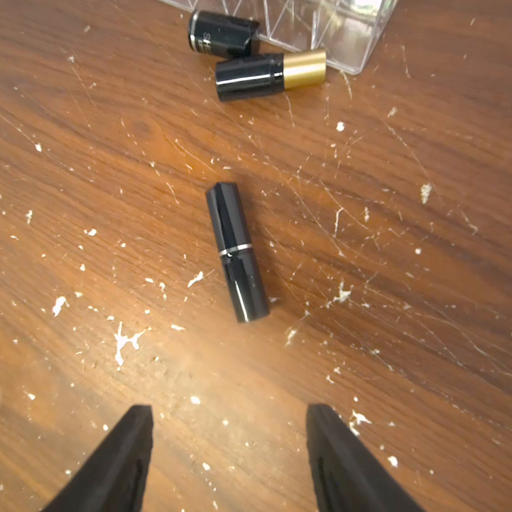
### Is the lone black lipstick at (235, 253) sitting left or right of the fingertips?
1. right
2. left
1.

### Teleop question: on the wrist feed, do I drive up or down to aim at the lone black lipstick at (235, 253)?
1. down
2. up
2.

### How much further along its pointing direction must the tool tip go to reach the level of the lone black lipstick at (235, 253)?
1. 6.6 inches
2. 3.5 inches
2.

